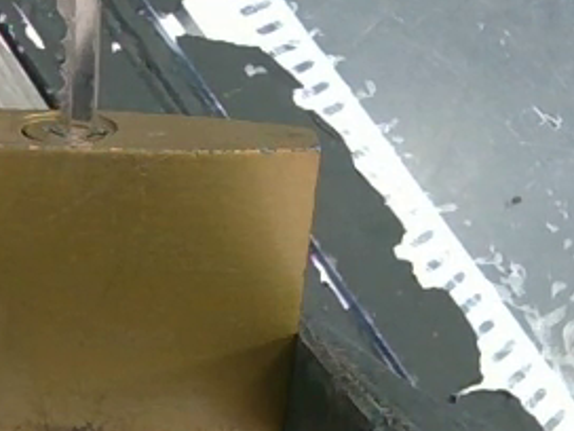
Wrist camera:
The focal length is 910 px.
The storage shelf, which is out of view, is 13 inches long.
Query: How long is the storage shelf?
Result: 13 inches
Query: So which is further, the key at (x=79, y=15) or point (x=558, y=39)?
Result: point (x=558, y=39)
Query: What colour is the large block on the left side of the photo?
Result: Gold or brass
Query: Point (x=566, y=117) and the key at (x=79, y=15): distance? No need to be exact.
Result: 387 mm
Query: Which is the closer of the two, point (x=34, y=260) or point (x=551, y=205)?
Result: point (x=34, y=260)
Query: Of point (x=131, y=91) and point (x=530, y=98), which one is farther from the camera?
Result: point (x=530, y=98)
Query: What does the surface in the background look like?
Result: It is a grey, worn surface with a ragged white strip with dark marks running diagonally across it.
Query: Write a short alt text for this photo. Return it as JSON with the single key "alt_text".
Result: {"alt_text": "Close-up of a block with a jagged metal blade at a round opening on its top, above a worn surface with a ragged pale strip"}
